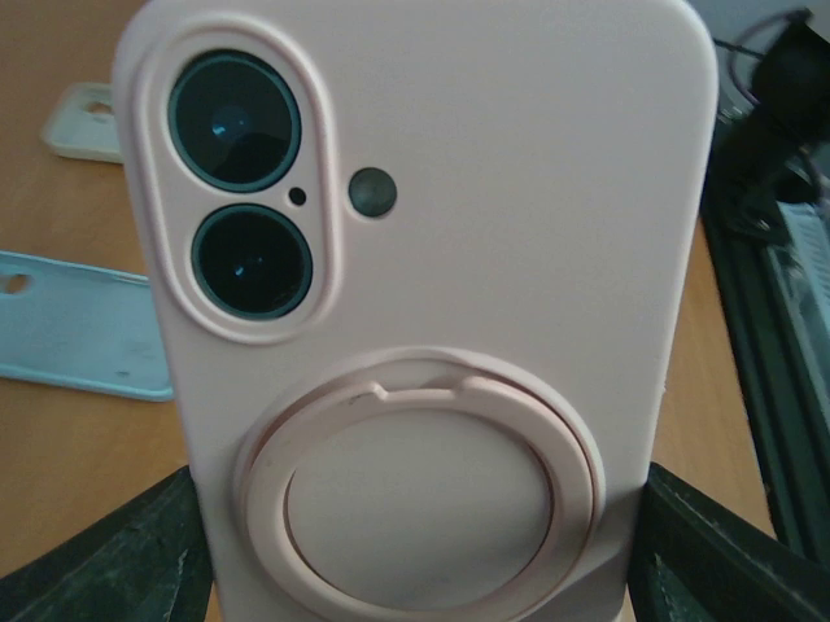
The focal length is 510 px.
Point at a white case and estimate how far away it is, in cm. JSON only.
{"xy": [422, 446], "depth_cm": 7.9}
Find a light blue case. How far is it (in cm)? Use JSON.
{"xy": [79, 329], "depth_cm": 29.5}
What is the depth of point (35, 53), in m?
0.417
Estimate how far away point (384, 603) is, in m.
0.087
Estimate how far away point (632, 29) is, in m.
0.061
